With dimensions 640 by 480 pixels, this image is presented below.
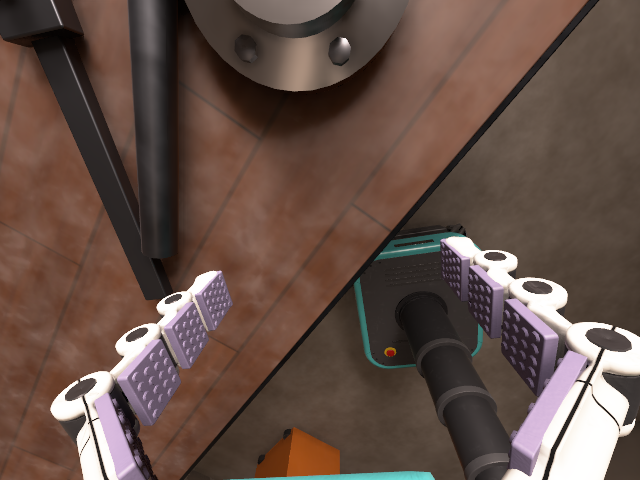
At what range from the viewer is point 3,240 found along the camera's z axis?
297mm

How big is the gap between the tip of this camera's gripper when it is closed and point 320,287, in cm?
15.2

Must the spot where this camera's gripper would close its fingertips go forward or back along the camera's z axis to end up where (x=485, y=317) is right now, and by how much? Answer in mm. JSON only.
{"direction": "back", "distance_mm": 48}

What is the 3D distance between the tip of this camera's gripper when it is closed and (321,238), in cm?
12.8

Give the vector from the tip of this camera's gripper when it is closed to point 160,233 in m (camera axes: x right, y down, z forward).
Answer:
(-0.151, -0.024, 0.102)

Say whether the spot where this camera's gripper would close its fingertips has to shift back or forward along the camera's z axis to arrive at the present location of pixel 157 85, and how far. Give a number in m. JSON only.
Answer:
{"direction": "forward", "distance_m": 0.058}

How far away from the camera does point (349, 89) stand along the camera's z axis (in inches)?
8.88

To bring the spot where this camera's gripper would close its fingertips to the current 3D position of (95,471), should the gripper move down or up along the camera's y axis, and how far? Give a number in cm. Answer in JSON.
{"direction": "down", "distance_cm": 3.6}

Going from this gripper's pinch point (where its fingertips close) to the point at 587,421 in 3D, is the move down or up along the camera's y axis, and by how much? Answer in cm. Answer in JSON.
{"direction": "down", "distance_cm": 1.8}

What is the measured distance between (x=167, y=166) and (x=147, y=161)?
15 mm

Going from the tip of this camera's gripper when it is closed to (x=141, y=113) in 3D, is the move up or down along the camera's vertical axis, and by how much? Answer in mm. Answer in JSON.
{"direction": "up", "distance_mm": 116}

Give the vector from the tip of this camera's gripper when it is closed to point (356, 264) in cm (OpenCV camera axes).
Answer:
(3.3, 0.7, 13.5)

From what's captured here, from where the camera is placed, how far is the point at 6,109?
0.246 meters

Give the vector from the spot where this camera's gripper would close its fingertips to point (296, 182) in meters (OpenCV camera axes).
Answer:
(-0.027, -0.072, 0.108)

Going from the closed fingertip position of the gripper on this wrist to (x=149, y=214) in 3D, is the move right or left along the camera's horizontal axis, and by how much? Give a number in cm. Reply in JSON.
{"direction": "left", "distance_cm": 15.6}

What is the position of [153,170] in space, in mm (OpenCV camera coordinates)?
(-139, -58, 228)

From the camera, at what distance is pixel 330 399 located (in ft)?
5.199

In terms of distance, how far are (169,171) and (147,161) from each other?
0.017 metres

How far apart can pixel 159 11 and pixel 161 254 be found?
0.190 meters

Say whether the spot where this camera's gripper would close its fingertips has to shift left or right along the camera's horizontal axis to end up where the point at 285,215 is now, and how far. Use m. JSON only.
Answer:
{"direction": "left", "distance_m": 0.039}
